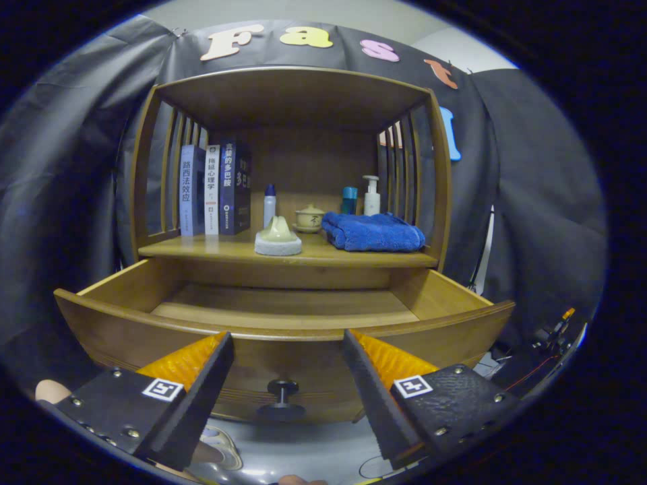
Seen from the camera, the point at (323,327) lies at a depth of 34 cm.
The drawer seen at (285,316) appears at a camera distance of 36 cm.
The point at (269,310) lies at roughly 38 cm from the camera.
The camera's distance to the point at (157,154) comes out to 56 cm.
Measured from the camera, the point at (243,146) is 51 cm away.
